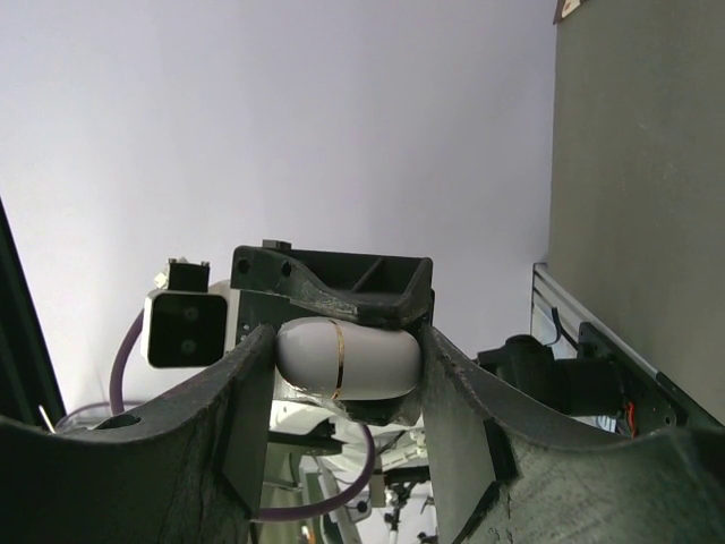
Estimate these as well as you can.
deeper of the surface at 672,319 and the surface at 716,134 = The surface at 672,319
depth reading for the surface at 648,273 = 420 millimetres
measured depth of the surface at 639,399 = 426 millimetres
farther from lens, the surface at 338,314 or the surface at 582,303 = The surface at 582,303
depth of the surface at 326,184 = 717 millimetres
